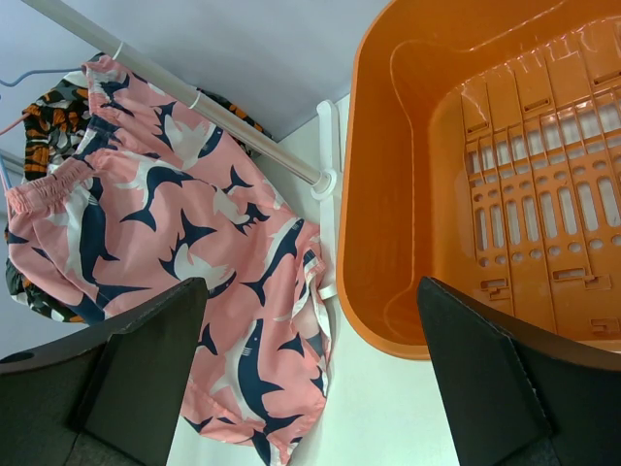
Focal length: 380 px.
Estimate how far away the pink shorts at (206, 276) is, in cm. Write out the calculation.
True span ≈ 40.2 cm
Edge pixels: (72, 156), (326, 385)
Span in the image = √((326 - 72)² + (385 - 156)²) = 342 px
Distance = focal length · true span / span in the image = 380 · 40.2 / 342 = 44.7 cm
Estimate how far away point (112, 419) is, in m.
0.08
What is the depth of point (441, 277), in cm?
40.8
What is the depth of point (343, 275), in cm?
30.4
